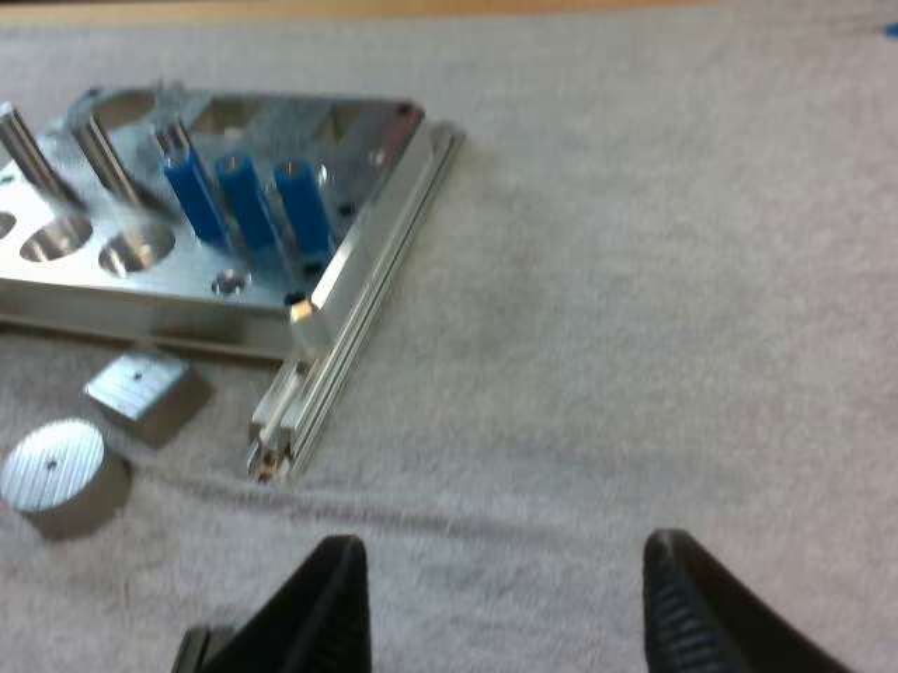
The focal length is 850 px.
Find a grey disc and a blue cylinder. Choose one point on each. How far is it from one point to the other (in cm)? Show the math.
Grey disc: pixel (63, 483), depth ~ 38.4 cm
Blue cylinder: pixel (235, 174), depth ~ 40.7 cm
Difference in the image plane ~ 15.9 cm
Depth difference = 40.7 - 38.4 = 2.3 cm
Distance = sqrt(difference in the image plane**2 + depth difference**2) = sqrt(15.9**2 + 2.3**2) = 16.1 cm
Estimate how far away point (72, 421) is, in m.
0.446
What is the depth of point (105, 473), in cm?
39.5
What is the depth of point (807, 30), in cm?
59.8
